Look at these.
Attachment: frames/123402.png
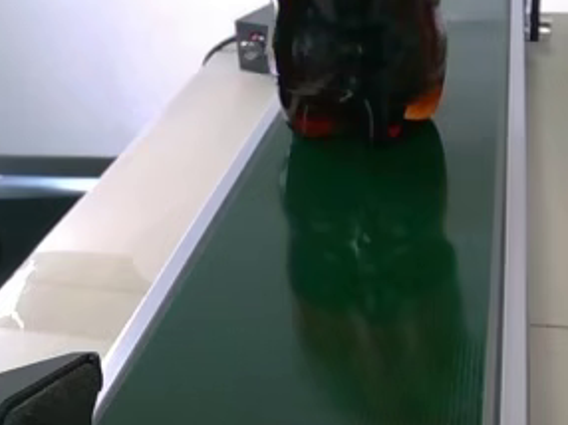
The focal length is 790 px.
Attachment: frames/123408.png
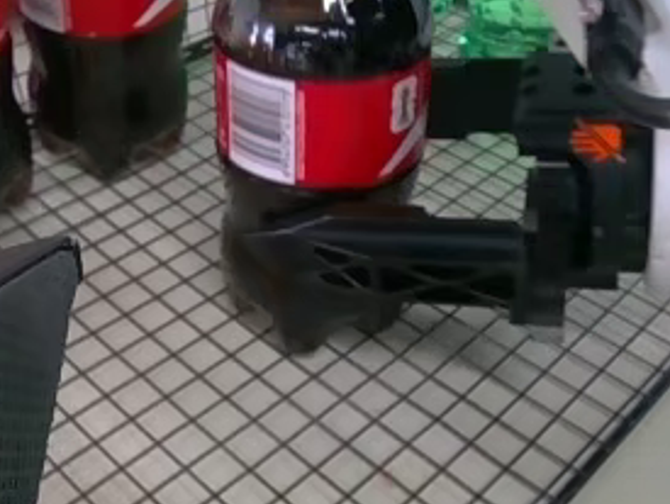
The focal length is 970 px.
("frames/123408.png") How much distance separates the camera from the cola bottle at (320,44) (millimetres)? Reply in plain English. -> Seen from the camera, the cola bottle at (320,44) lies at a depth of 240 mm.
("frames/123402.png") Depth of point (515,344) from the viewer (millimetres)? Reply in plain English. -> The z-distance from the camera to point (515,344) is 169 mm.
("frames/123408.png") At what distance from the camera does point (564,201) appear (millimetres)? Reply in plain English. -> The depth of point (564,201) is 244 mm.
